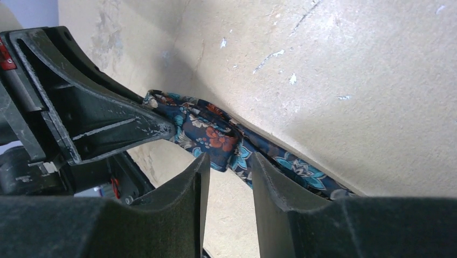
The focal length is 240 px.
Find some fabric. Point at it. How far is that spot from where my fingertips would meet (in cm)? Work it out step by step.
Where the fingertips would meet: at (230, 156), depth ~ 15.0 cm
Fabric: at (210, 134), depth ~ 19.1 cm
Forward = object depth - fingertip depth = 19.1 - 15.0 = 4.1 cm
Right of the fingertips ~ -1.7 cm
Down from the fingertips ~ -1.4 cm
Distance = sqrt(forward**2 + right**2 + down**2) = sqrt(4.1**2 + (-1.7)**2 + (-1.4)**2) = 4.7 cm
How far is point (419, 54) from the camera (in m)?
0.118
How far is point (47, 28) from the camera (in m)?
0.173
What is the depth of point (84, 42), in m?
0.384
